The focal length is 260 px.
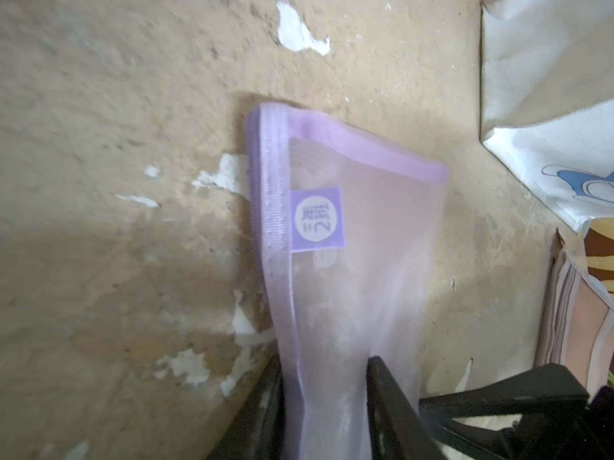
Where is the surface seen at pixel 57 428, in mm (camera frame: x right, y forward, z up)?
(-62, 70, -47)

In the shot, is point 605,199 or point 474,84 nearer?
point 474,84

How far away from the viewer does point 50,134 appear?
0.241 ft

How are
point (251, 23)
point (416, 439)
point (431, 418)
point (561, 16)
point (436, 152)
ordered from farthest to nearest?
1. point (561, 16)
2. point (436, 152)
3. point (431, 418)
4. point (251, 23)
5. point (416, 439)

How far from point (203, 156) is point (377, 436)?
104 mm

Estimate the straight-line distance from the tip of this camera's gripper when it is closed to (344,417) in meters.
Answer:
0.037

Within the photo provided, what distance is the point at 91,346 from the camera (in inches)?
2.92

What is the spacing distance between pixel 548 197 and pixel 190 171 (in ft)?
1.239

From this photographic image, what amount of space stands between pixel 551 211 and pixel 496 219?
172 mm

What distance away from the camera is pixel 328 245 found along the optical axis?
11.9 cm

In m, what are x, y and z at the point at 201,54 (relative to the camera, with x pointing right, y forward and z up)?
(-0.038, 0.096, 0.060)

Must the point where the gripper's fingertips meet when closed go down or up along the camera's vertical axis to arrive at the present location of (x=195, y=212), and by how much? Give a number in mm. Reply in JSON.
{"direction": "up", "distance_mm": 55}

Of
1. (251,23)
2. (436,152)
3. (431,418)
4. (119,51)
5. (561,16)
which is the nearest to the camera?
(119,51)

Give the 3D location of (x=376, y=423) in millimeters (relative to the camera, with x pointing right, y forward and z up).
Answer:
(22, 81, -57)

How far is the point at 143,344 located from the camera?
0.080 metres

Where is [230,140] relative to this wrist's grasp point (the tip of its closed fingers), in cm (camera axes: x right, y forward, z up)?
(-3.5, 0.3, 8.1)

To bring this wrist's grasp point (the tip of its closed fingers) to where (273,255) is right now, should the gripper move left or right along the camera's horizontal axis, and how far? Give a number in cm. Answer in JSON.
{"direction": "left", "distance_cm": 1.9}

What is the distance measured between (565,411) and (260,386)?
0.145m

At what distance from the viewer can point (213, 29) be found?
9.9 cm

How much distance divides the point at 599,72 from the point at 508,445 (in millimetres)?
239

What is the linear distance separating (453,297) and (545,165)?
0.173 meters

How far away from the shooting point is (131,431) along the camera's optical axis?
0.077 meters

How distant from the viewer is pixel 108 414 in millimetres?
75

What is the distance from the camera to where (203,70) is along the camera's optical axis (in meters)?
0.096

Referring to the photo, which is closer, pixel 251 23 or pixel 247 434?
pixel 247 434

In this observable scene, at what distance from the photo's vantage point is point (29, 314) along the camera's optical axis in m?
0.069

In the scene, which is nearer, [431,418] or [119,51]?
[119,51]
